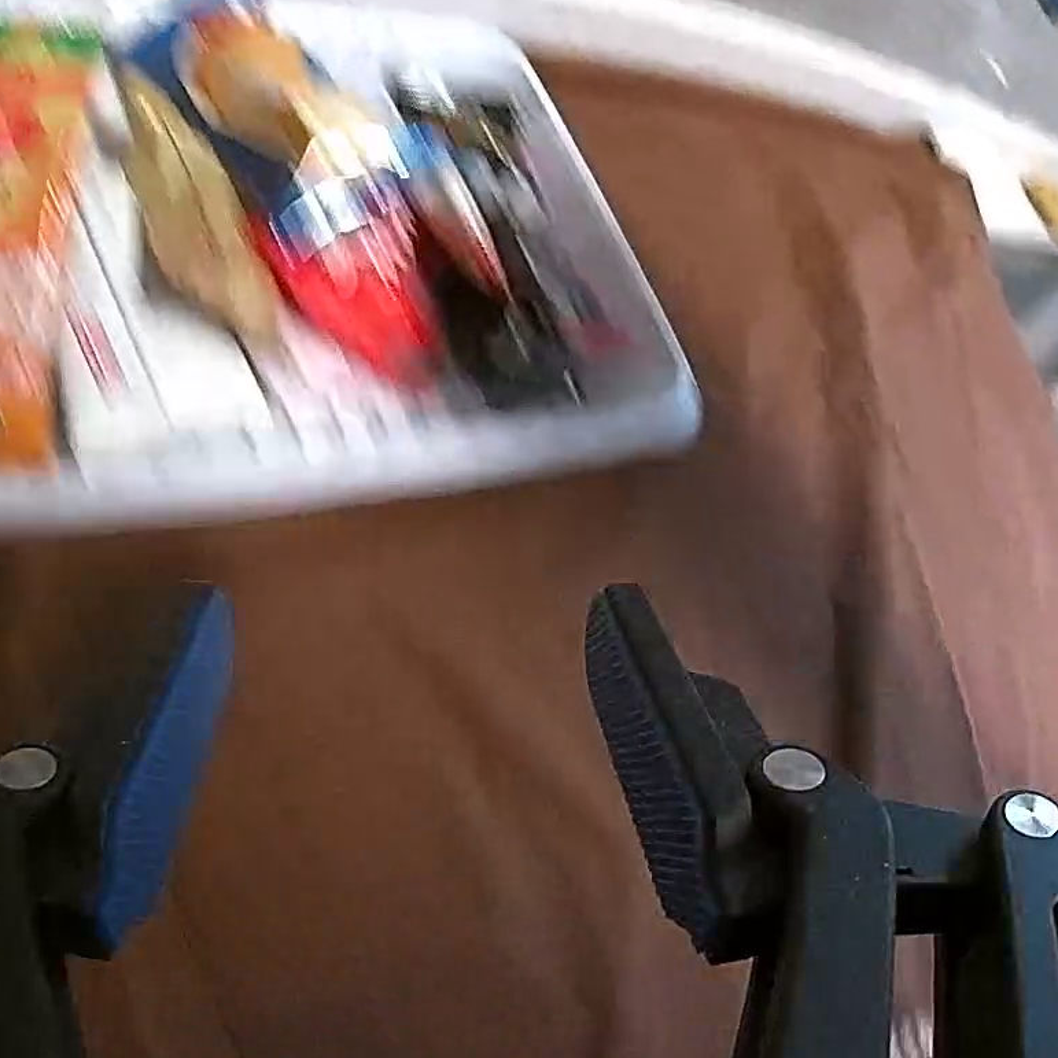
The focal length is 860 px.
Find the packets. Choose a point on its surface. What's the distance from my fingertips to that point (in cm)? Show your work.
Where the fingertips would meet: pixel (407, 630), depth ≈ 13.1 cm
Packets: pixel (214, 212), depth ≈ 24.0 cm
Forward = object depth - fingertip depth = 24.0 - 13.1 = 10.9 cm
Right of the fingertips ≈ -5.6 cm
Down from the fingertips ≈ -9.1 cm
Total distance = √(forward² + right² + down²) = √(10.9² + (-5.6)² + (-9.1)²) = 15.3 cm
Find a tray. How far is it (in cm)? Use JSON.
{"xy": [640, 434], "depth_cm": 29.3}
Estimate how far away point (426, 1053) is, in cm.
19.5
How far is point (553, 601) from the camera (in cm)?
28.2
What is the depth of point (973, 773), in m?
0.315
